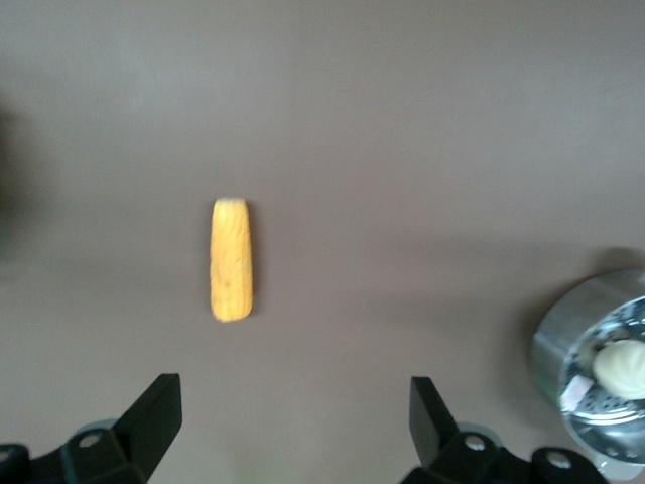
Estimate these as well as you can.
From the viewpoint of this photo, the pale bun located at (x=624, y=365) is 0.498 metres away.
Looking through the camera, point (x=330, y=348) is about 0.546 metres away.
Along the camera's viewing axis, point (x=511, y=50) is 0.449 metres out.
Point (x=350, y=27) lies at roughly 0.447 metres from the camera.
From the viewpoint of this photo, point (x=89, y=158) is 0.490 metres away.
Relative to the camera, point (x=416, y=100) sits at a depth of 0.465 metres.
